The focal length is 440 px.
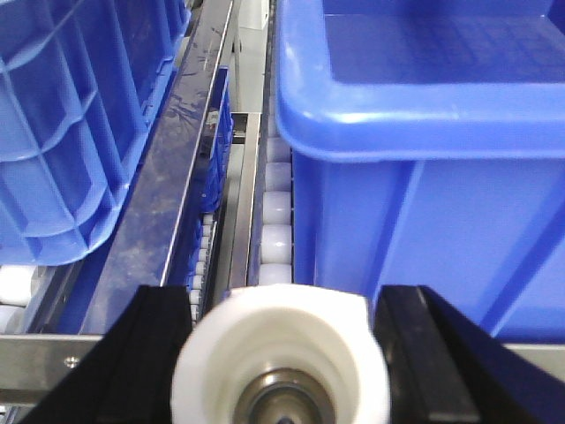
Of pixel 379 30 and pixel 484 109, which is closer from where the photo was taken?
pixel 484 109

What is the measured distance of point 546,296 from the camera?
0.704 ft

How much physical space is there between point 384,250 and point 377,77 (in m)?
0.31

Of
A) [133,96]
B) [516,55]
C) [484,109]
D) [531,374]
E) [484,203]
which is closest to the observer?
[531,374]

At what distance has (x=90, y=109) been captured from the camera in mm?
265

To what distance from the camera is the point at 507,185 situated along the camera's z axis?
0.16 metres

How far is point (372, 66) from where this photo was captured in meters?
0.47

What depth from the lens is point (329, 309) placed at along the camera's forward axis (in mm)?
97

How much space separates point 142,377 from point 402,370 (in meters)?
0.05

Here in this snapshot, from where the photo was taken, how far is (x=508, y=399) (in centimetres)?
6.6

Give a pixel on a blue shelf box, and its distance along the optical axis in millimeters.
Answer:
[424,124], 129 millimeters

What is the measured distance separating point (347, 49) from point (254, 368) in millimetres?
449

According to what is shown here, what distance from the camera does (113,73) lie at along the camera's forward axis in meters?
0.31

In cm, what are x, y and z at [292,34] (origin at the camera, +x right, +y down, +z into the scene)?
(0.4, -5.7, 15.4)

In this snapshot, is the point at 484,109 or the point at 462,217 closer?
the point at 484,109

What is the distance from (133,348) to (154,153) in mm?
263

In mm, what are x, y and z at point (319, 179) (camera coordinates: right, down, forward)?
(14, -7, 169)

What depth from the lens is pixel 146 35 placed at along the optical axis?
0.39m
